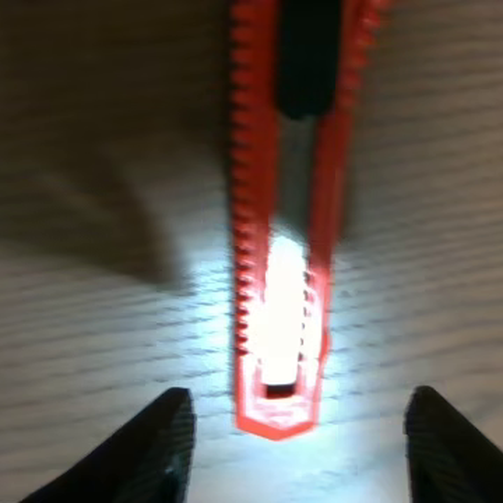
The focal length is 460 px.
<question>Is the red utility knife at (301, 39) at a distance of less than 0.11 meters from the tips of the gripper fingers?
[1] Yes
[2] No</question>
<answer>[1]</answer>
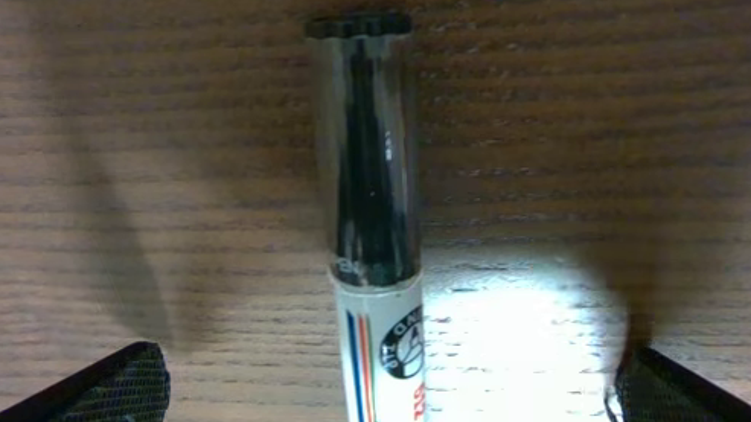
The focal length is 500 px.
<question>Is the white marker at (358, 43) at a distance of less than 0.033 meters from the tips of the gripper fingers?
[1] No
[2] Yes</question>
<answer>[1]</answer>
